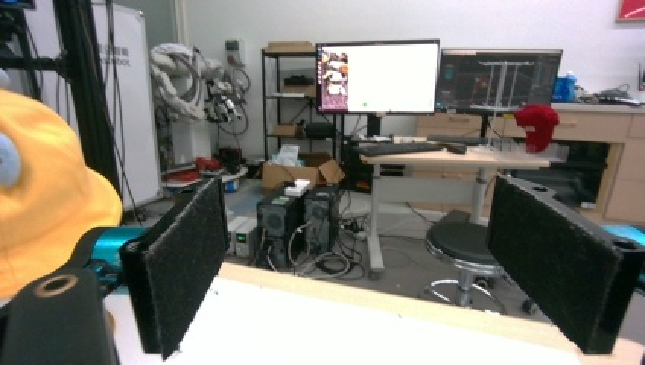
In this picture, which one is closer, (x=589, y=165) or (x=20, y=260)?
(x=20, y=260)

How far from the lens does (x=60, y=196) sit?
0.287 metres

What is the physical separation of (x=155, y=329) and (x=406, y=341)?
1.254 ft

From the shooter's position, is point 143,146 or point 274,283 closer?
point 274,283

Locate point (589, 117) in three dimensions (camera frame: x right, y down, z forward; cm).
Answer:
(183.9, -44.8, 224.8)

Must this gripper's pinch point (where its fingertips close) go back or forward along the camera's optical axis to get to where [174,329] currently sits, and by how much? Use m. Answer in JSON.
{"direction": "back", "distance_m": 0.040}

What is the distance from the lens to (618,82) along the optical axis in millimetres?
2536

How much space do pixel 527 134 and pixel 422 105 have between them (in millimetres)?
511

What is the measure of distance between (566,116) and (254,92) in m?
2.813

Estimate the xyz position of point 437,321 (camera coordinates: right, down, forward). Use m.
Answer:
(0.155, 0.186, 0.439)

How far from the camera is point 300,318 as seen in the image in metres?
0.427

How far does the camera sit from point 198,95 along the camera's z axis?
297.6 cm

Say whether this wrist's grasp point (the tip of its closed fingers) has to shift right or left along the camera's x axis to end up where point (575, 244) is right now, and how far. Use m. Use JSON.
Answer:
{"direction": "right", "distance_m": 0.046}

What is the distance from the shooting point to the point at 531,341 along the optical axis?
1.308ft

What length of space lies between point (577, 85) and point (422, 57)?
177.5 cm

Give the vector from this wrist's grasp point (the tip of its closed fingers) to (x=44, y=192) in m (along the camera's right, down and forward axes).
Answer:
(-0.240, 0.000, 0.160)

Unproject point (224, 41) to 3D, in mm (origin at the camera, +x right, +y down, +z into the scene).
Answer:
(-1052, -1528, 3557)

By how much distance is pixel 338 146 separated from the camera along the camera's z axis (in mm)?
3319

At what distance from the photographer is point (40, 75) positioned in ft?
3.524

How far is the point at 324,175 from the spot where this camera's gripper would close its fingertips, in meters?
2.677

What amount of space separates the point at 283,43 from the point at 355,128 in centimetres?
108.2

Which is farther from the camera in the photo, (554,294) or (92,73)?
(92,73)

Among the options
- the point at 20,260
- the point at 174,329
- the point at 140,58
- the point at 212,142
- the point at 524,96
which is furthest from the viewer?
the point at 212,142

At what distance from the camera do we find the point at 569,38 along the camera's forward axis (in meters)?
2.619

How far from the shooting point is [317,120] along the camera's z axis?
355.6 centimetres

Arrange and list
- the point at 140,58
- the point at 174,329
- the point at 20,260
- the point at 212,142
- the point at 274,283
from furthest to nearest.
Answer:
the point at 212,142, the point at 140,58, the point at 274,283, the point at 20,260, the point at 174,329

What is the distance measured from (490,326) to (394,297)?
13.4 cm
